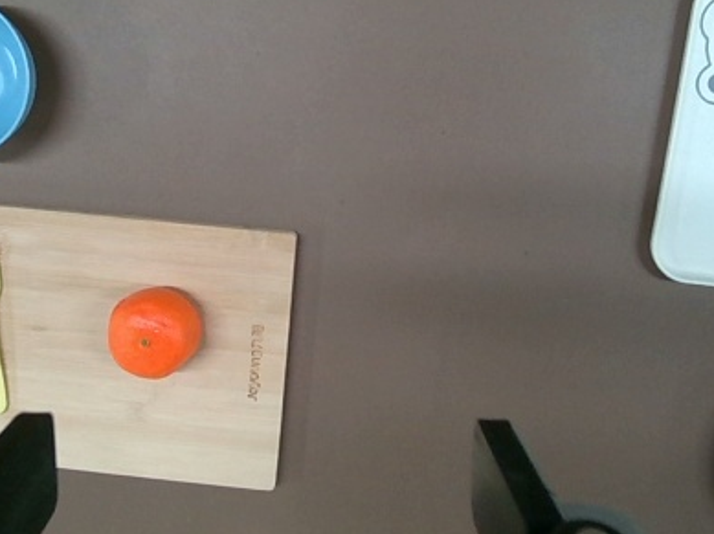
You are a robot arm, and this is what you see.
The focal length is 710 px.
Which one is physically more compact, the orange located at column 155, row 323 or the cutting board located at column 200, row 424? The orange
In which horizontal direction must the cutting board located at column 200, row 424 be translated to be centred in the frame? Right
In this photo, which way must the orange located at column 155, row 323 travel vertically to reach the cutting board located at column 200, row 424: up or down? Down
